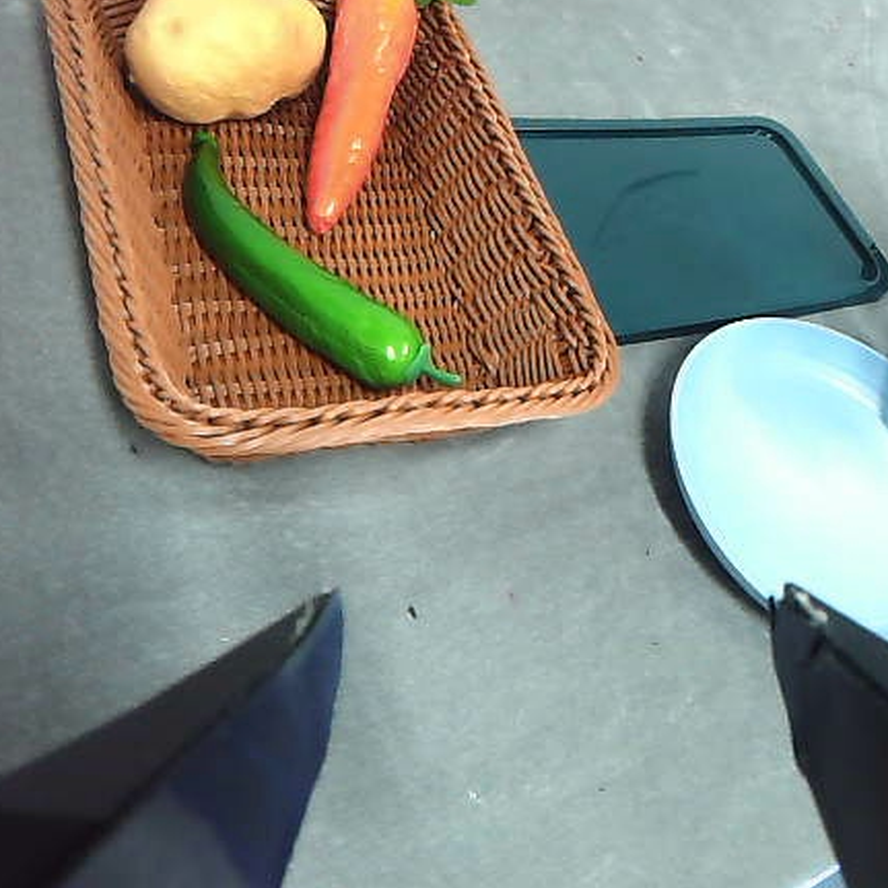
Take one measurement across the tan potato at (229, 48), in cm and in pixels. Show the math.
Physical size ≈ 8.6 cm
Endpoints: (124, 48), (324, 48)
Size in pixels = 324 − 124 = 200 px
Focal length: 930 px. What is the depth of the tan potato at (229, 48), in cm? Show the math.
Distance from the camera = focal length × physical size ÷ size in pixels = 930 × 8.6 ÷ 200 = 40.0 cm
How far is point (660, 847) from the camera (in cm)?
34.9
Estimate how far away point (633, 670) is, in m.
0.384
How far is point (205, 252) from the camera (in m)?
0.403
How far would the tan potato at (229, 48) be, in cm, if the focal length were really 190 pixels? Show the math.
Distance from the camera = focal length × physical size ÷ size in pixels = 190 × 8.6 ÷ 200 = 8.2 cm
